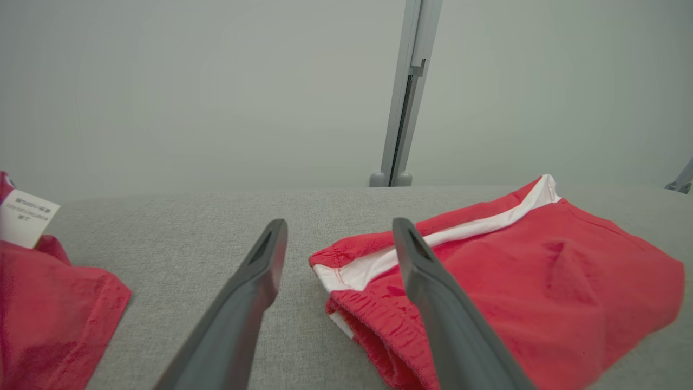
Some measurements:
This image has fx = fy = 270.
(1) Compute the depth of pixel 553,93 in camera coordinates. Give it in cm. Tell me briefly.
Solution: Somewhere near 64.7 cm.
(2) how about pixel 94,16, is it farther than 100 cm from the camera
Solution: No
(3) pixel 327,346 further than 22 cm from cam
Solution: No
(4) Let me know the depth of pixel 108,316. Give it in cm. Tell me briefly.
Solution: The camera is 16.1 cm from pixel 108,316.
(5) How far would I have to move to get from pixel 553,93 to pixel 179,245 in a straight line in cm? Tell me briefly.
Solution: Estimated: 84.5 cm.
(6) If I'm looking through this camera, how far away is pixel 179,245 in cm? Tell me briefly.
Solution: Close to 23.5 cm.
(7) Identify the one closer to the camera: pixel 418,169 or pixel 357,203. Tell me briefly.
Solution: Pretty sure it's pixel 357,203.
